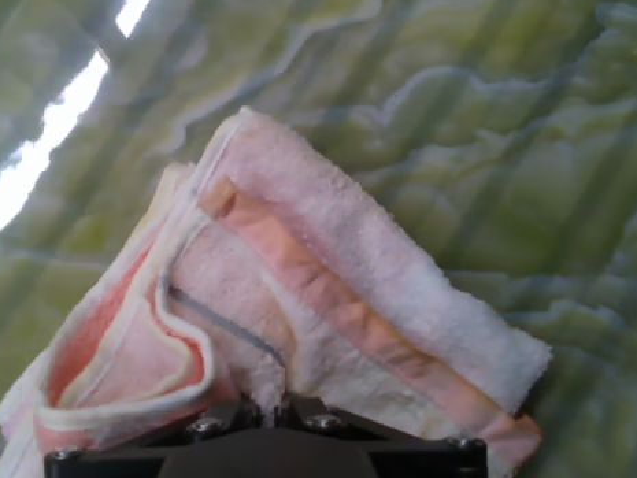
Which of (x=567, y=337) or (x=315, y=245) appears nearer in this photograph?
(x=315, y=245)

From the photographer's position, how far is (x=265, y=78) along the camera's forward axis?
11.37 inches

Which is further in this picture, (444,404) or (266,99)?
(266,99)

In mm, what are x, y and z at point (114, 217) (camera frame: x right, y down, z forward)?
(-94, -10, 281)

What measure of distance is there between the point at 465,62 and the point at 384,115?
0.045 meters

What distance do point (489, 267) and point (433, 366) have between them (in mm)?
91

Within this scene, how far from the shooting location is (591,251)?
11.51 inches

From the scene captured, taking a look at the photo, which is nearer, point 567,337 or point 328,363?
point 328,363

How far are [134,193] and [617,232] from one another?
222 mm

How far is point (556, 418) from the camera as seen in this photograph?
287 mm

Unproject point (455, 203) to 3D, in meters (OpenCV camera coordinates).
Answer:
(0.063, -0.016, 0.290)

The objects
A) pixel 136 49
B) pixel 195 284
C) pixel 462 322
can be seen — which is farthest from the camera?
pixel 136 49

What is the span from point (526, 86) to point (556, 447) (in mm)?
164

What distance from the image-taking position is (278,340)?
0.668ft

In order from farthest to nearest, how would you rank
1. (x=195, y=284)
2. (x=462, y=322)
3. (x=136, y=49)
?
(x=136, y=49), (x=462, y=322), (x=195, y=284)

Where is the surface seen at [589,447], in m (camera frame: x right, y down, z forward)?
(0.121, 0.093, 0.287)

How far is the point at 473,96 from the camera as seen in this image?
294mm

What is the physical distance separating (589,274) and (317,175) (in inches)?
5.84

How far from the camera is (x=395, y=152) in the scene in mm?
290

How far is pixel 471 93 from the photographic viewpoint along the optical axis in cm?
29.4

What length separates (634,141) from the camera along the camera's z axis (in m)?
0.296

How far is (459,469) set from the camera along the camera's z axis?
0.403ft

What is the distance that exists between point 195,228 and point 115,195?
0.093 meters
